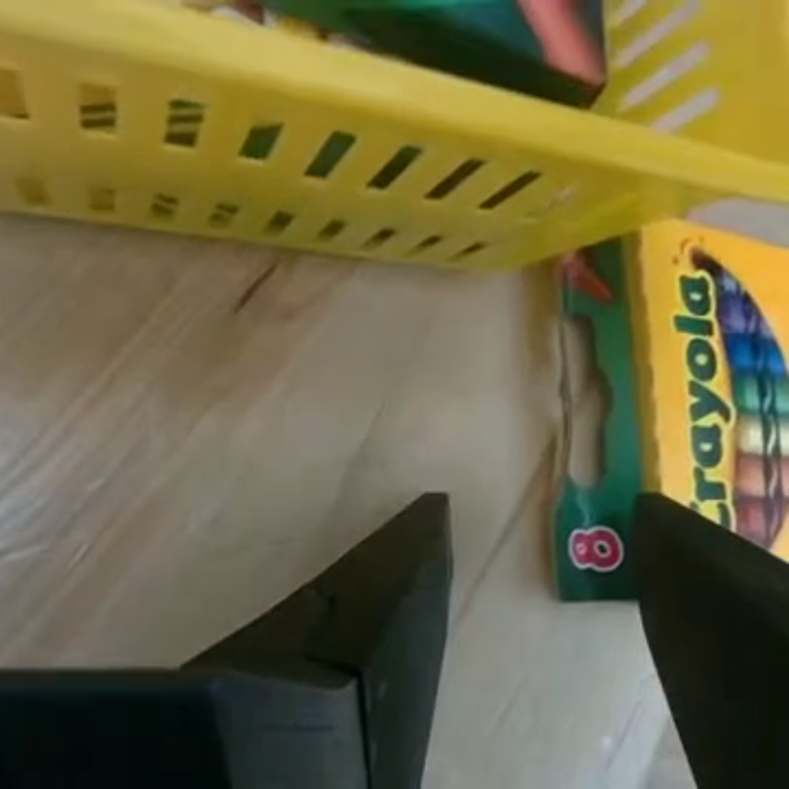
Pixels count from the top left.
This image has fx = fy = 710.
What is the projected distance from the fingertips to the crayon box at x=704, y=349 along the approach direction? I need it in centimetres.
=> 2.8 cm.
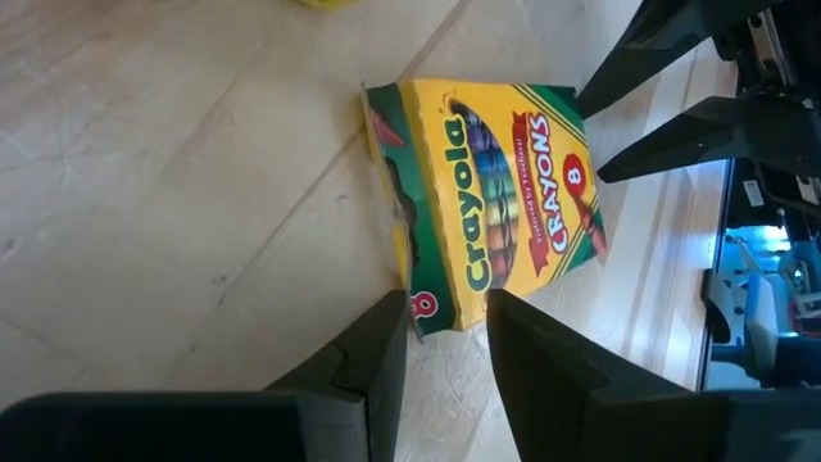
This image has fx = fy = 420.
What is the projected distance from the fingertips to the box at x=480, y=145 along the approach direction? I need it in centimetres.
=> 2.0 cm.
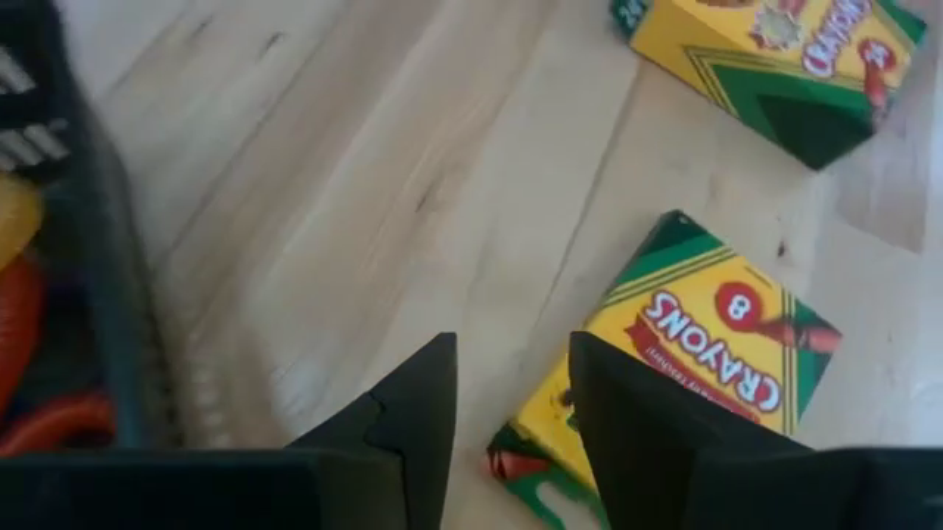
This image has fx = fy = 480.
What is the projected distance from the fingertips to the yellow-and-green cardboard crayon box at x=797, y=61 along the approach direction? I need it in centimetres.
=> 9.9 cm.
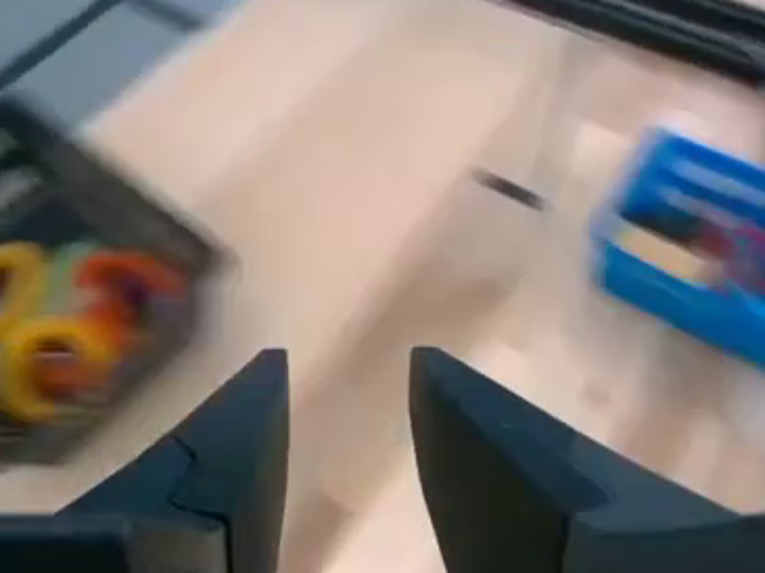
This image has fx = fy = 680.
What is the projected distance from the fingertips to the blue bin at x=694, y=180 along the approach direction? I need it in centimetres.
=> 35.5 cm.
